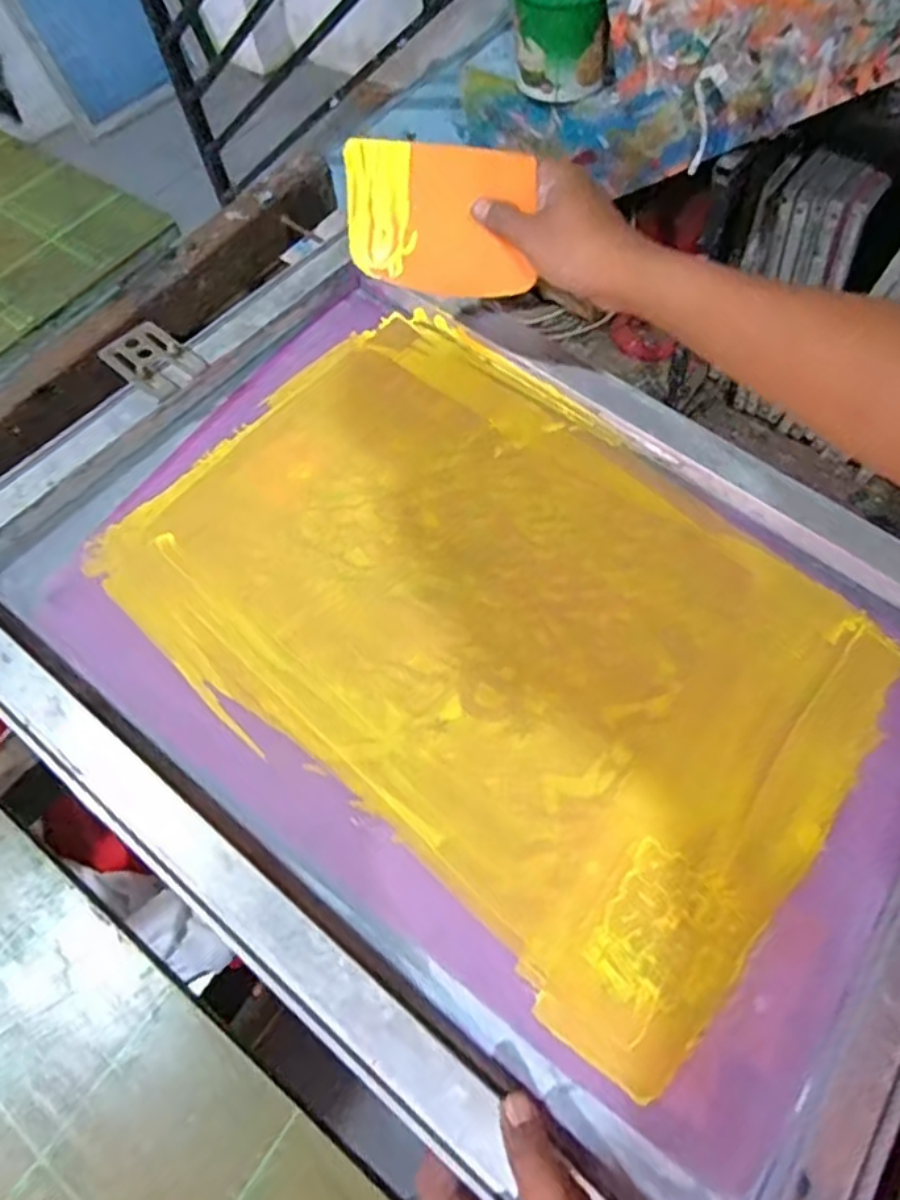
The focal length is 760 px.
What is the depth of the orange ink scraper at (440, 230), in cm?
52.2
